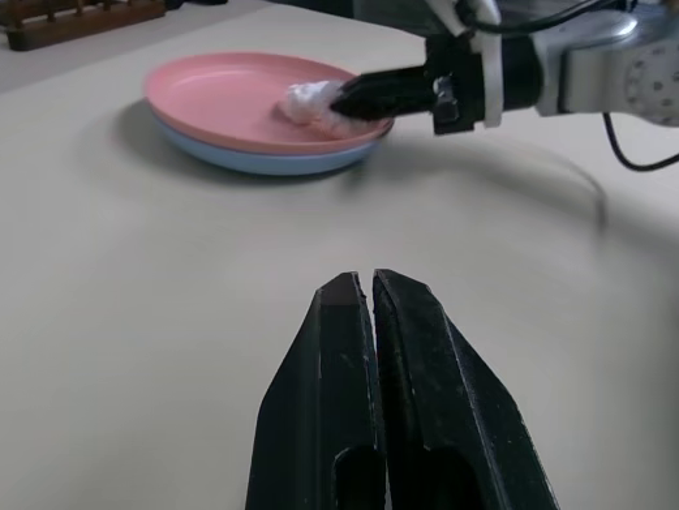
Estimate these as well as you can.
> Where along the depth axis is point [462, 12], counting from the camera?
(A) 0.79 m
(B) 0.31 m
(C) 0.49 m
(D) 1.27 m
(B) 0.31 m
> How far away does point [308, 206] sit from the point where this was shot?
(A) 0.19 m
(B) 0.34 m
(B) 0.34 m
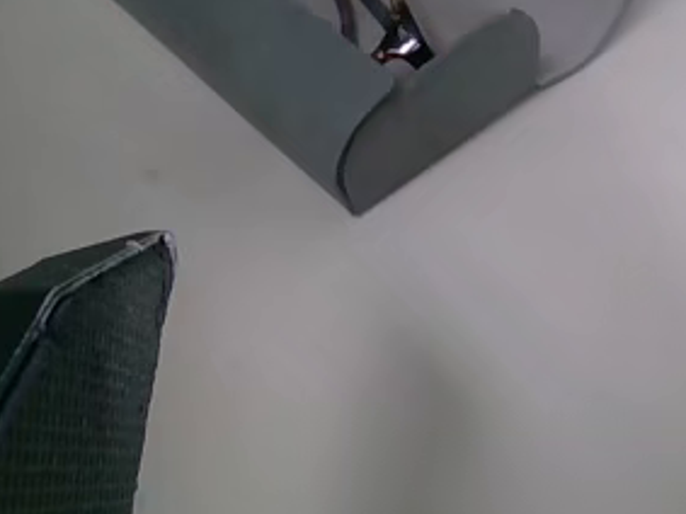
> Where along the depth axis is point [379, 86], counting from the camera?
(A) 0.19 m
(B) 0.64 m
(C) 0.35 m
(A) 0.19 m
> How far away does point [517, 139] sit from the point where this was shot?
(A) 0.38 m
(B) 0.12 m
(C) 0.21 m
(C) 0.21 m
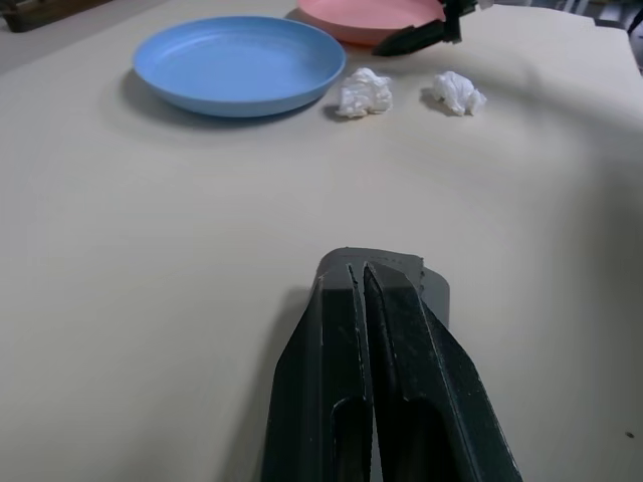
> Where along the depth axis is point [529, 93], counting from the camera?
(A) 0.25 m
(B) 0.37 m
(B) 0.37 m
> How far away does point [394, 291] sit from the point where this was shot?
(A) 0.22 m
(B) 0.07 m
(C) 0.04 m
(D) 0.13 m
(B) 0.07 m
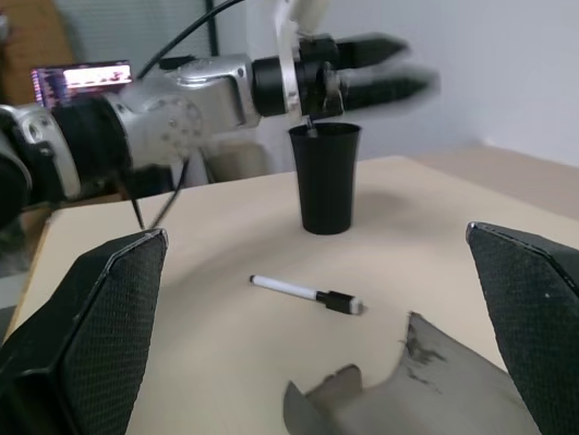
> Where along the depth axis is point [196, 415], counting from the camera?
(A) 0.45 m
(B) 0.27 m
(C) 0.77 m
(D) 0.16 m
(B) 0.27 m
> How far away does point [93, 274] sit from the point where this was shot?
(A) 0.07 m
(B) 0.03 m
(A) 0.07 m
